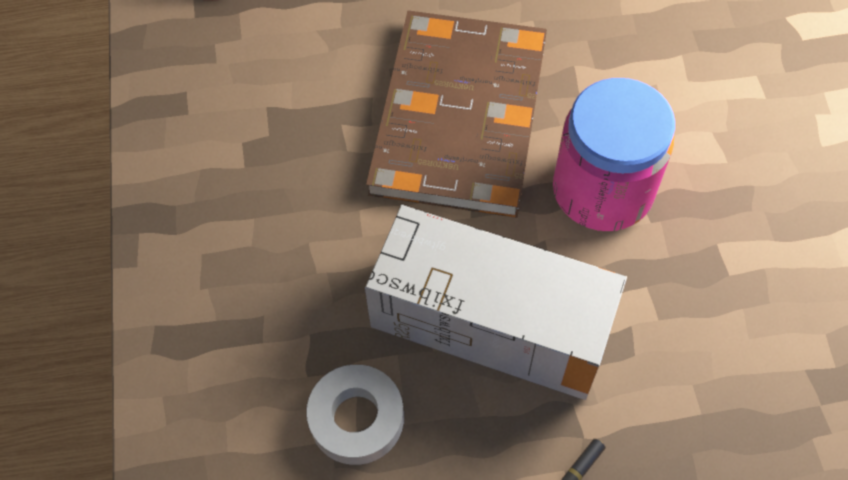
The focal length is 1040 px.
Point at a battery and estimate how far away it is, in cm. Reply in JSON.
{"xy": [585, 460], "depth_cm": 70.0}
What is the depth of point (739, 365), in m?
0.741
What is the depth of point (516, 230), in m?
0.793
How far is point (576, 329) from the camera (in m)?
0.680
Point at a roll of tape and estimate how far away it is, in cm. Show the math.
Position in the image: (347, 388)
Opposite edges: (355, 365), (355, 464)
Size in the image = 464 − 365 = 99 px
True size ≈ 6.8 cm
Distance = focal length × true size ÷ size in the image = 1040 × 6.8 ÷ 99 = 71.4 cm
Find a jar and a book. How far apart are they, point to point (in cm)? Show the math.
Jar: pixel (613, 153), depth ≈ 70.8 cm
Book: pixel (459, 114), depth ≈ 82.1 cm
Gap across the image ≈ 10.8 cm
Depth gap = 82.1 − 70.8 = 11.3 cm
Total distance = √(gap across the image² + depth gap²) = √(10.8² + 11.3²) = 15.6 cm
